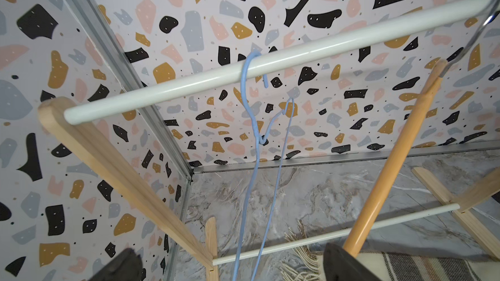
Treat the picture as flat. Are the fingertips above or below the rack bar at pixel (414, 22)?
Below.
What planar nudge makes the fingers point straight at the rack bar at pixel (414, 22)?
Right: 11.9 cm, up: 10.1 cm.
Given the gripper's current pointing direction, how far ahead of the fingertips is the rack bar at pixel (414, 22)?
Approx. 8.3 cm.
